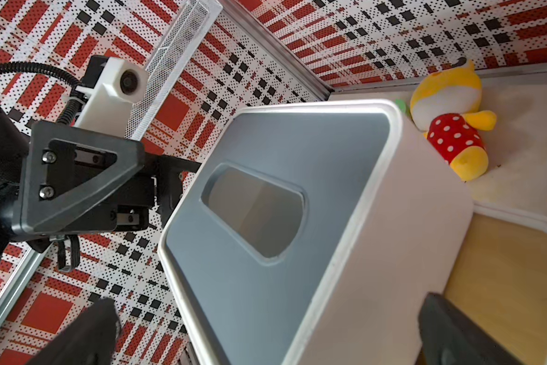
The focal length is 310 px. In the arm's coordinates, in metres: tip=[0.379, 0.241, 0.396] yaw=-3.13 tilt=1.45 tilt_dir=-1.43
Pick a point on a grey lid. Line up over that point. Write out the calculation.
Grey lid: at (309, 152)
Going straight down, the gripper lands at: (293, 334)
Gap right in the picture ≈ 0.019 m
Gap up in the picture ≈ 0.071 m
Picture right, in the arm's axes = (cos(yaw), sin(yaw)) = (cos(-3.13), sin(-3.13)) = (-1.000, -0.012)
Picture up, in the arm's axes = (-sin(yaw), cos(yaw)) = (0.012, -1.000)
Move = gap right × picture right + gap up × picture up = 0.019 × (-1.000, -0.012) + 0.071 × (0.012, -1.000) = (-0.018, -0.071) m
Target = tip + move = (0.379, 0.241) + (-0.018, -0.071) = (0.361, 0.170) m
Distance to move = √((-0.018)² + (-0.071)²) = 0.073 m
Lined up before the move (within 0.02 m)? 0.073 ≥ 0.02, so no
